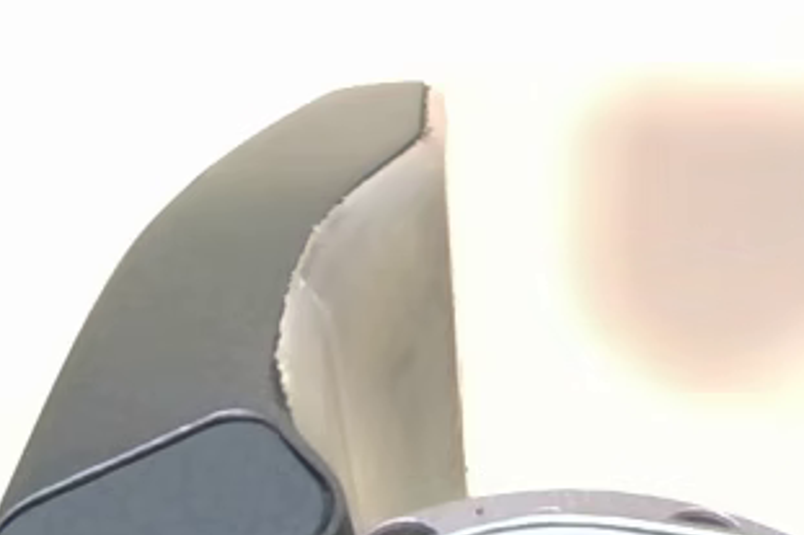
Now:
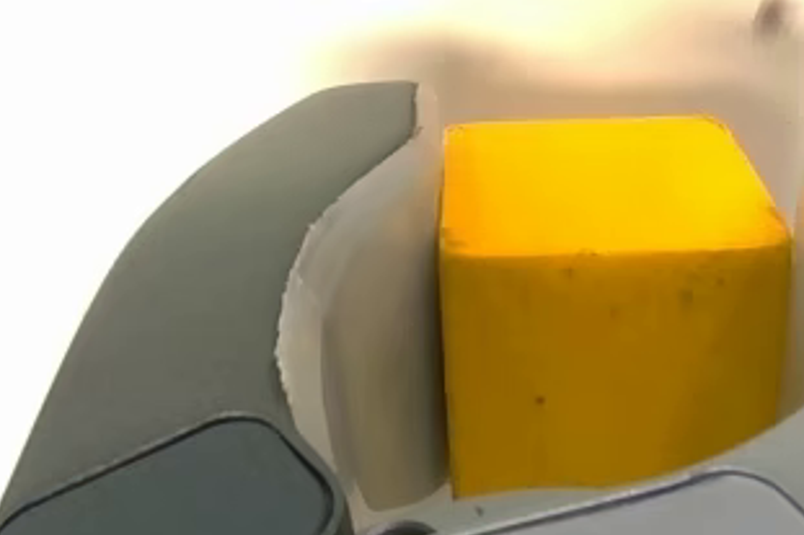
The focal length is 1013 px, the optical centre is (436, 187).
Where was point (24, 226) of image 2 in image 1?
out of view
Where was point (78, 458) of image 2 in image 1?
on the gripper
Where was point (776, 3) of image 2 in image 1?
out of view
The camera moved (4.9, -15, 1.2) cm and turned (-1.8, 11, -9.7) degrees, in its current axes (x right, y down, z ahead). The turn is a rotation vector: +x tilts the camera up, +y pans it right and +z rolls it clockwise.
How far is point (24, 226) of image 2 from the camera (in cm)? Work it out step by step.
In image 1: out of view, so can't triangulate
Depth: about 19.0 cm
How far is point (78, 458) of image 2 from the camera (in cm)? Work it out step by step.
In image 1: it moves with the camera, so can't triangulate
Depth: about 7.3 cm
